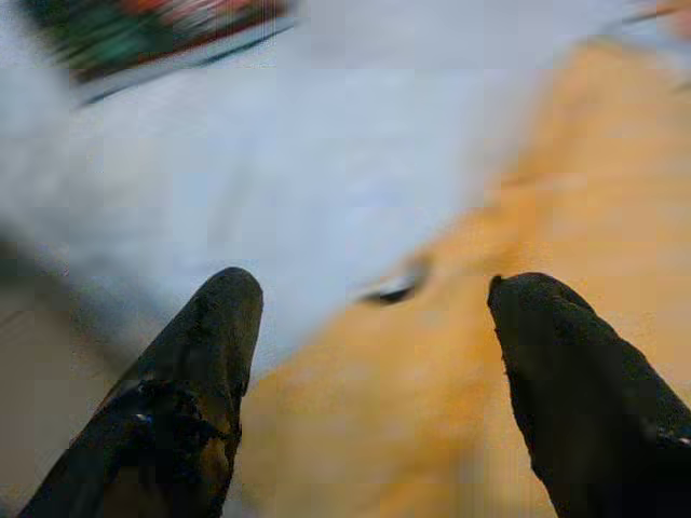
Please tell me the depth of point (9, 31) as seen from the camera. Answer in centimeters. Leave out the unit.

36.0

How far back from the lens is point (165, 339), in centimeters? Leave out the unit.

7.1

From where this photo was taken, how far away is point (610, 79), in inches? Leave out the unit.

9.5

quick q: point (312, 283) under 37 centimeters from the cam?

yes

